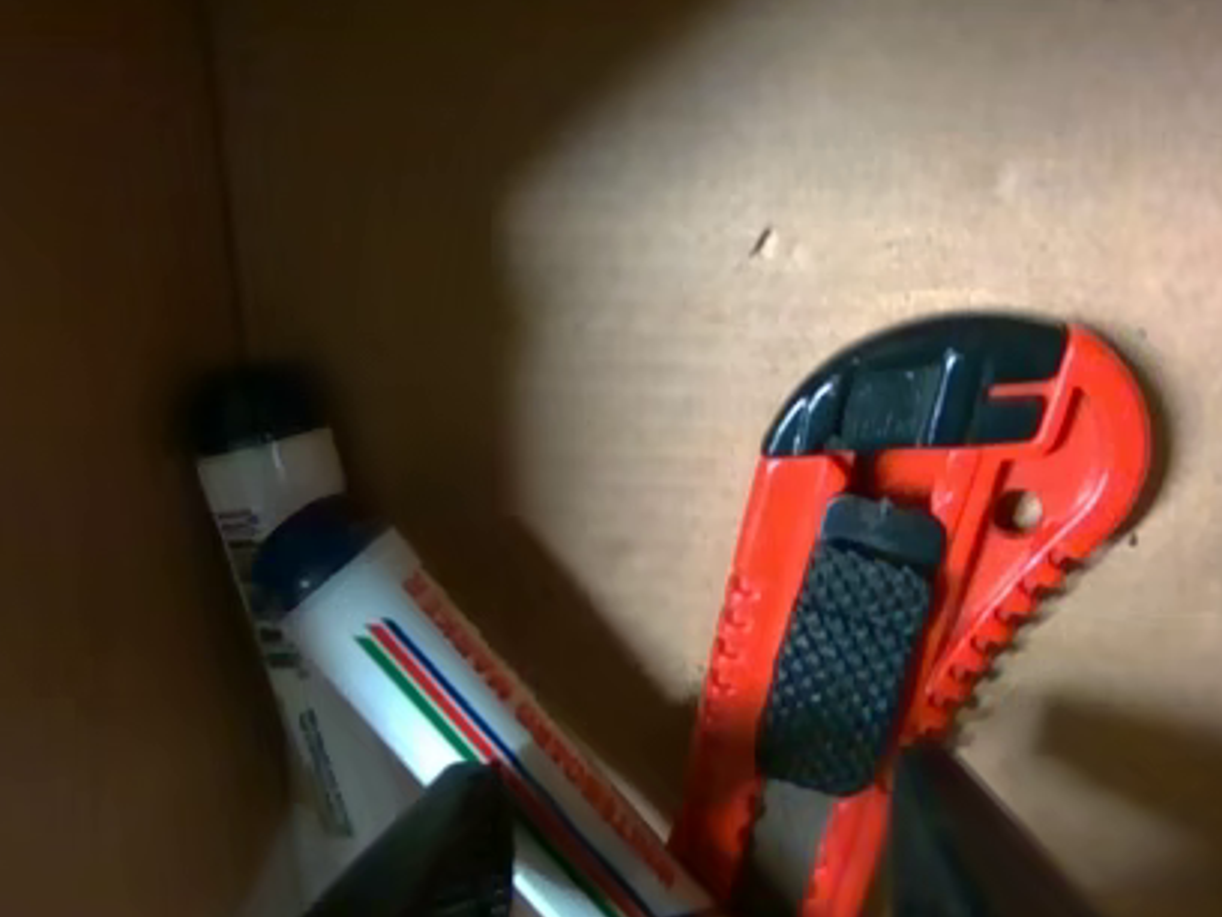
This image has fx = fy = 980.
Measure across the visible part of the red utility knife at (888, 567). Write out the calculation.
True size ≈ 7.8 cm
Opposite edges: (696, 874), (1044, 321)
Size in the image = √((1044 − 696)² + (874 − 321)²) = 653 px
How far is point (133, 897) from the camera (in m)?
0.12
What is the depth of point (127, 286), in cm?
10.7
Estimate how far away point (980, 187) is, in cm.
10.3
